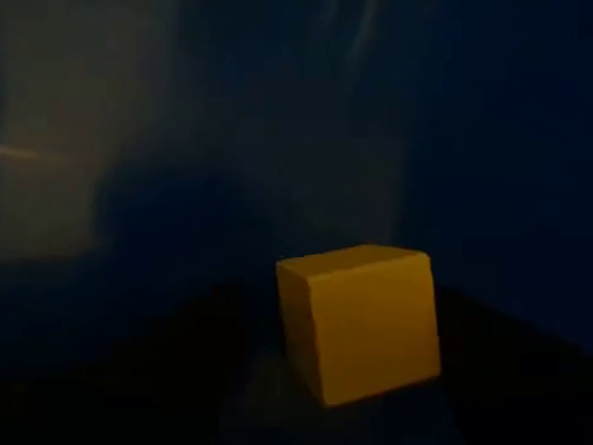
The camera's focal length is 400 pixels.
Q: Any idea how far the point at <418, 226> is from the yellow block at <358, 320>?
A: 5.2 centimetres
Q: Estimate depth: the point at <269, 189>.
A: 11.5 centimetres
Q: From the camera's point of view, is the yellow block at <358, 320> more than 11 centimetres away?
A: nope
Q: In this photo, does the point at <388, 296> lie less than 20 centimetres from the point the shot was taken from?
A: yep
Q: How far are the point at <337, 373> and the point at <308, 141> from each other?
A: 6.5 centimetres
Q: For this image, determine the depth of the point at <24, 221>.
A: 9.7 centimetres
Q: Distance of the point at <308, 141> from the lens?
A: 11.7 centimetres
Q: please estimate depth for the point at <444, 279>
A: 12.9 centimetres
